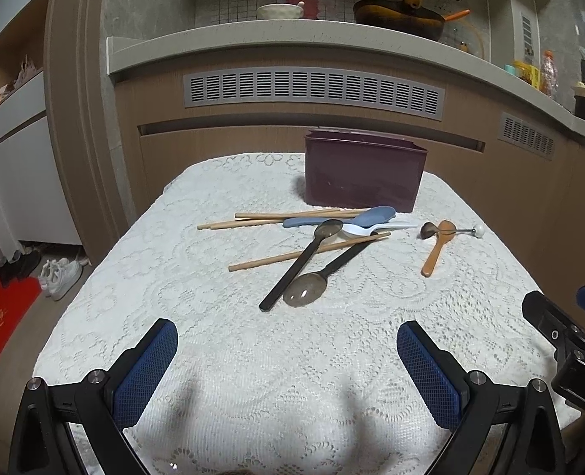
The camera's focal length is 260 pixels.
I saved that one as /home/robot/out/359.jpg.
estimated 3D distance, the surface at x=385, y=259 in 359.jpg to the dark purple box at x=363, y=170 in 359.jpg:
14.2cm
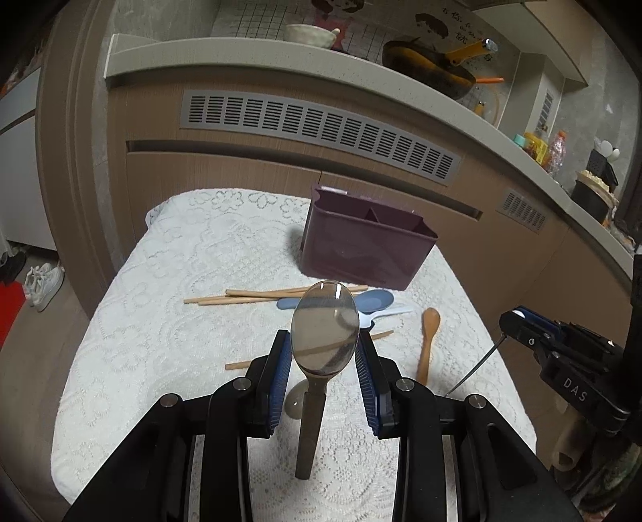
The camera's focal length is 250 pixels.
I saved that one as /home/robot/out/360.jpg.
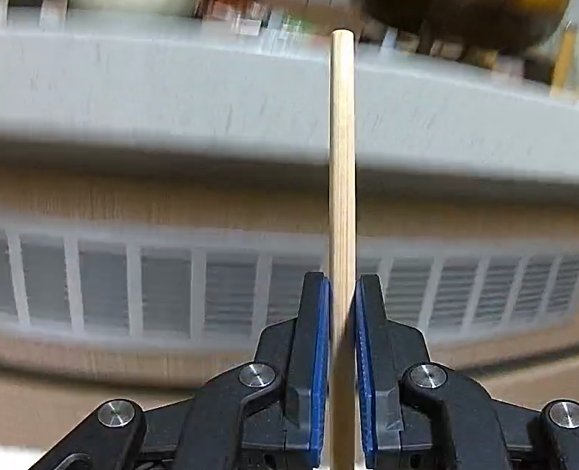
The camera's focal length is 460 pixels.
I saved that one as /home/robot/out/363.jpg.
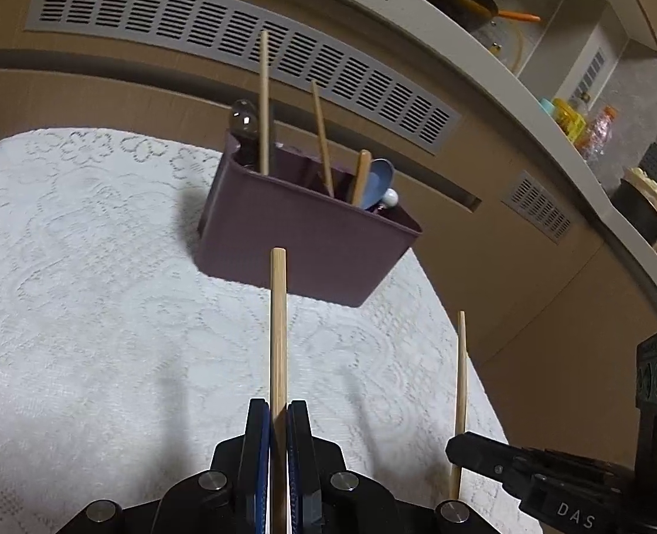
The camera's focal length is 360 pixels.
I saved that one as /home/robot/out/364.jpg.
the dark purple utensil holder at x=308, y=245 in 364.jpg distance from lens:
30.6cm
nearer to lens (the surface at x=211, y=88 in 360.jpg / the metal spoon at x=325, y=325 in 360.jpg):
The metal spoon at x=325, y=325 in 360.jpg
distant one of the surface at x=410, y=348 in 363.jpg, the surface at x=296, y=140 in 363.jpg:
The surface at x=296, y=140 in 363.jpg
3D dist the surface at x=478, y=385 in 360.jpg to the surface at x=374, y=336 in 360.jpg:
17.6cm
